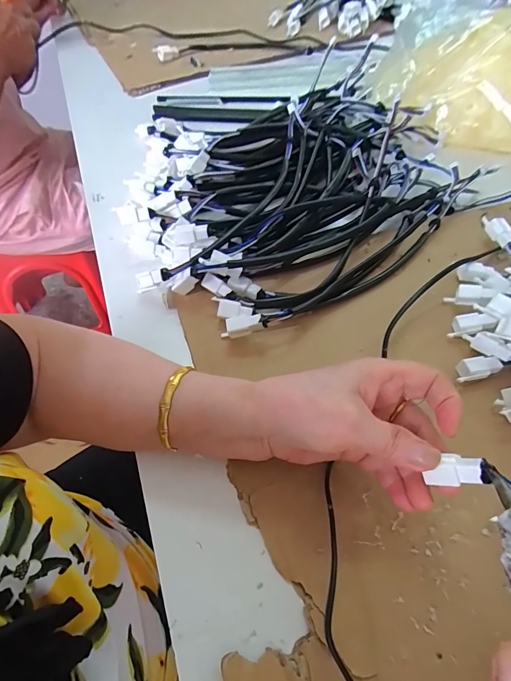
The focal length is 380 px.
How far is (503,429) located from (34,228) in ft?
3.101

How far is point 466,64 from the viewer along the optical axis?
55.6 cm

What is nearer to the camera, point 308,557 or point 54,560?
point 54,560

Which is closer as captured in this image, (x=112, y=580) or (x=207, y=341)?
(x=112, y=580)

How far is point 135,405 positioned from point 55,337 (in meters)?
0.078

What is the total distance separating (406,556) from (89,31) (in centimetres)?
95.4

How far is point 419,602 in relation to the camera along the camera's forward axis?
21.2cm

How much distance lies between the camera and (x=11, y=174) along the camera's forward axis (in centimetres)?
84.6

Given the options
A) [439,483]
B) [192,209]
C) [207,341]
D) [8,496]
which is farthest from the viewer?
[192,209]

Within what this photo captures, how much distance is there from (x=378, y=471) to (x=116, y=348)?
0.645 ft

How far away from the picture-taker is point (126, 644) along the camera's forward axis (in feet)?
0.754

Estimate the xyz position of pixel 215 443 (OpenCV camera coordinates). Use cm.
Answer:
(-2.7, 7.1, 24.3)

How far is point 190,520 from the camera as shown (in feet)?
0.800

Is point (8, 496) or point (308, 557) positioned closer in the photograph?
point (8, 496)

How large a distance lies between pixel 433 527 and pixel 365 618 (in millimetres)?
76

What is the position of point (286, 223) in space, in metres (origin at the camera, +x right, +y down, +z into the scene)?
(0.029, -0.111, 0.414)

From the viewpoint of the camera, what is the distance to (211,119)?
1.960ft

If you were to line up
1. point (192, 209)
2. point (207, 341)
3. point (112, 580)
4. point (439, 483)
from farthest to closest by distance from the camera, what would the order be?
1. point (192, 209)
2. point (207, 341)
3. point (112, 580)
4. point (439, 483)

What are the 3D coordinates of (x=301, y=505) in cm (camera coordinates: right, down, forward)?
(3.1, 11.5, 24.4)

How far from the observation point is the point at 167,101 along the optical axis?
2.031 ft

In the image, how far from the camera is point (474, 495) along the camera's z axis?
254 millimetres

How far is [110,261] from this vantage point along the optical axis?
1.433ft

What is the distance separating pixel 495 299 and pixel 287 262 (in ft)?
0.587
